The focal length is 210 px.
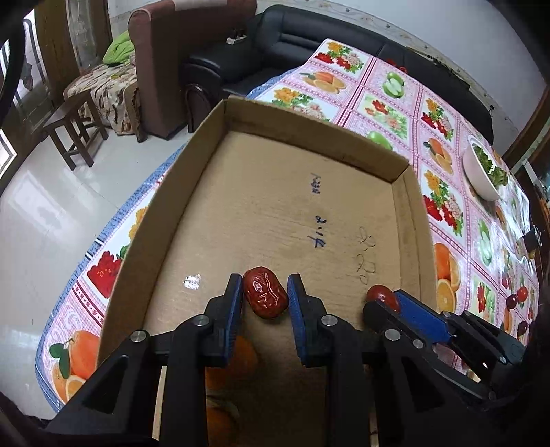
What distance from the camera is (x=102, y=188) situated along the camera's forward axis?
1036mm

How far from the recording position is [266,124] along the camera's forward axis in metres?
0.190

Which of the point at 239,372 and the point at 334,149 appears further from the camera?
the point at 334,149

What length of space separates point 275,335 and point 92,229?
4.133 ft

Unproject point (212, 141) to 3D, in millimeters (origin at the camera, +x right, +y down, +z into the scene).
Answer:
(-47, -76, 177)

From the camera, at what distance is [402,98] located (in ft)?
0.985

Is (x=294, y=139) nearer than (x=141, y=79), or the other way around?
(x=294, y=139)

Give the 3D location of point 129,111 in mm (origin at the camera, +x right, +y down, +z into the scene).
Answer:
(-883, -740, 1024)

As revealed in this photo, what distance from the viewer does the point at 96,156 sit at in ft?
3.757

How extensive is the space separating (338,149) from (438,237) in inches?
6.24

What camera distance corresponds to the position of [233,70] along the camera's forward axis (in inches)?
35.36

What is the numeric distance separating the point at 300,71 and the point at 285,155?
23.9cm

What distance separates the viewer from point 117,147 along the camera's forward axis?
119.6 centimetres

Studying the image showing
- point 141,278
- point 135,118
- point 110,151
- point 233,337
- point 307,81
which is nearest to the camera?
point 233,337

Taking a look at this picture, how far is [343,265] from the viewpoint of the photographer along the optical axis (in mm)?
152

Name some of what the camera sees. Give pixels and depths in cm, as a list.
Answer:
- red date (265,297): 11.0 cm
- cardboard tray (309,192): 17.8 cm

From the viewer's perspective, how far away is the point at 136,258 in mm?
106

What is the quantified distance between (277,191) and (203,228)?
2.65 inches
